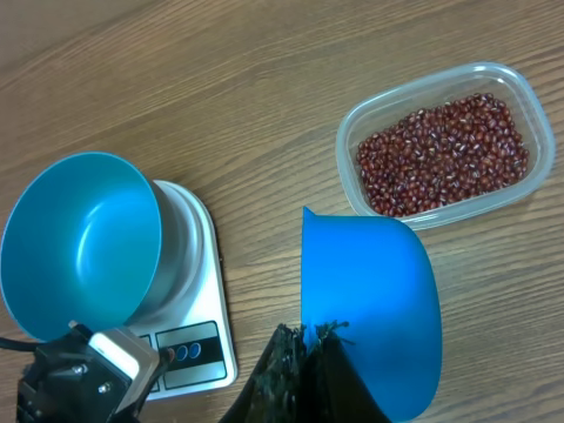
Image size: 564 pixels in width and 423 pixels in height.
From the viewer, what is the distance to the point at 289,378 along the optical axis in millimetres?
67

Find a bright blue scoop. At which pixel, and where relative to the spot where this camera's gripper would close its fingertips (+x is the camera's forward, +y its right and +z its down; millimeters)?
(371,307), offset (7, 16, -8)

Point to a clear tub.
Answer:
[544,118]

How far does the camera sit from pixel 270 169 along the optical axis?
0.411 m

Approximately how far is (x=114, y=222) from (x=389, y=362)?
1.220 ft

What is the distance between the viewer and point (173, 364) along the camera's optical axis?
381 millimetres

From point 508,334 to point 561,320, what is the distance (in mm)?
44

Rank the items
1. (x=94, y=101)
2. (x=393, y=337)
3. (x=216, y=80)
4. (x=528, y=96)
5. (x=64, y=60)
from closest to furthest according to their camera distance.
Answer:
(x=393, y=337), (x=528, y=96), (x=216, y=80), (x=94, y=101), (x=64, y=60)

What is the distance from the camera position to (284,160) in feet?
1.338

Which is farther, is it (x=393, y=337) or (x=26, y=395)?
(x=26, y=395)

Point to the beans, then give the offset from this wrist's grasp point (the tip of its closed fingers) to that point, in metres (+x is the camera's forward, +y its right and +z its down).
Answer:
[442,149], offset (0.213, 0.126, -0.086)

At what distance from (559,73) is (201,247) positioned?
38.3 cm

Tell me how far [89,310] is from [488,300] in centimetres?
37.1

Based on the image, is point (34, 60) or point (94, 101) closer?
point (94, 101)

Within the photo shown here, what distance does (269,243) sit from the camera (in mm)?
394

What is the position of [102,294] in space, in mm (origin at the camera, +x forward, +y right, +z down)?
(398, -179, 83)

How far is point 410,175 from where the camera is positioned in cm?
31.5

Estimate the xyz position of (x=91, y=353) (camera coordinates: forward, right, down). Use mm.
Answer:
(252, -120, 90)

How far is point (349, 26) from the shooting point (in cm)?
41.7

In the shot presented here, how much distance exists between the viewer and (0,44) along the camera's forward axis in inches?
23.30
